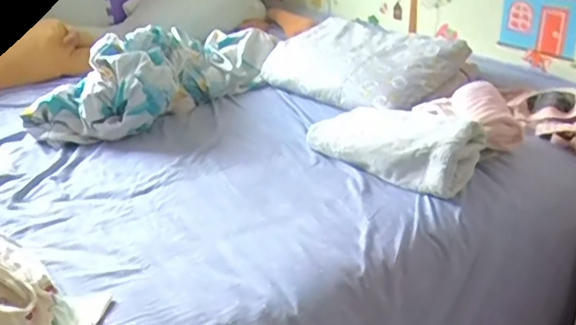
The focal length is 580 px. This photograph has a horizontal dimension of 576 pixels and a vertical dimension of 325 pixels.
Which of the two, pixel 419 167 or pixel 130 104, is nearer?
pixel 419 167

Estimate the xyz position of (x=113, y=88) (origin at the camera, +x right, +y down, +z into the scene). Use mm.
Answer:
(-408, -173, 1358)

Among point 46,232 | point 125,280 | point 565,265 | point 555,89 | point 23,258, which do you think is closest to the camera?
point 23,258

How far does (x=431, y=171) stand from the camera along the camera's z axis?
1.121 meters

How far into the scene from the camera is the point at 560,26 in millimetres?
1398

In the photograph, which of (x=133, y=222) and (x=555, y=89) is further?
(x=555, y=89)

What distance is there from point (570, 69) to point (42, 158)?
135.1 centimetres

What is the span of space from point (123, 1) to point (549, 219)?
5.657ft

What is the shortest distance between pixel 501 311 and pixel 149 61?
961 mm

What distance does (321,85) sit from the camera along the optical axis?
61.16 inches

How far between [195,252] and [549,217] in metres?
0.742

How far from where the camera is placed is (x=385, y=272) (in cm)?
96.5

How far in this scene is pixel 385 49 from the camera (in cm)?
156.2

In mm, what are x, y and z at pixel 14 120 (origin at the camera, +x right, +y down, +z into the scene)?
(-764, -117, 1619)

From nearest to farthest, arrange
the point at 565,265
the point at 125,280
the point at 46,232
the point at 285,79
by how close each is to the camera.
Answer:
the point at 125,280, the point at 46,232, the point at 565,265, the point at 285,79

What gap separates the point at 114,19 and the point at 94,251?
1434mm

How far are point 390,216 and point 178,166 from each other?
1.620 ft

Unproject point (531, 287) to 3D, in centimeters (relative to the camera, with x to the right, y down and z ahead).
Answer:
(52.0, 26.5, 123.5)

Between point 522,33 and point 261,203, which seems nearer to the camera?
point 261,203

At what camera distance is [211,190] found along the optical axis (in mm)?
1195

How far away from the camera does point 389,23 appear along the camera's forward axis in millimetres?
1925

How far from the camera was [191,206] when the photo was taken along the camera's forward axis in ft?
3.749

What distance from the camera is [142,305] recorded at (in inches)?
34.79
